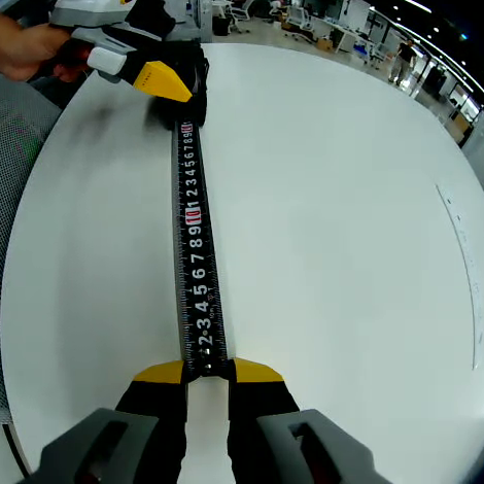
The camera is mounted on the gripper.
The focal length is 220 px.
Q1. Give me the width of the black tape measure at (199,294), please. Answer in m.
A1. ~0.023 m

